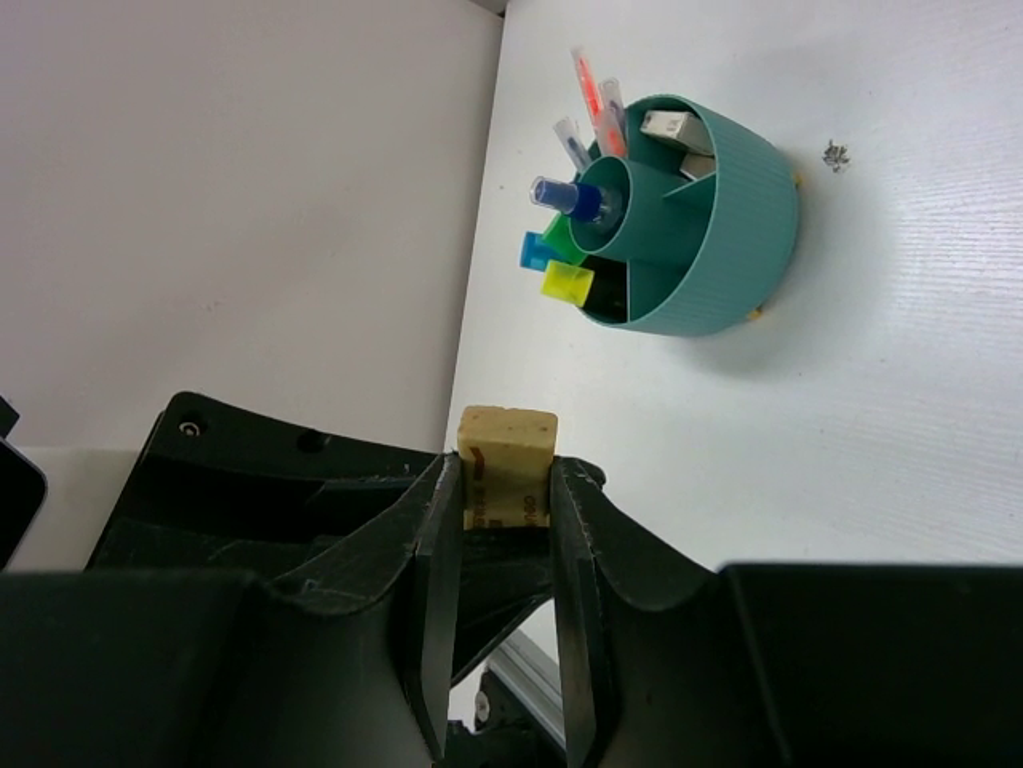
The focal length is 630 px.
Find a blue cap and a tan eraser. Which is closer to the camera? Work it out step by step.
Blue cap: at (534, 256), depth ≈ 44.7 cm
Tan eraser: at (505, 444), depth ≈ 13.8 cm
Depths: 13.8 < 44.7
Closer: tan eraser
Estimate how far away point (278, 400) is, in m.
0.730
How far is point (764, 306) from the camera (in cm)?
42.2
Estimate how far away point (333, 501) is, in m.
0.175
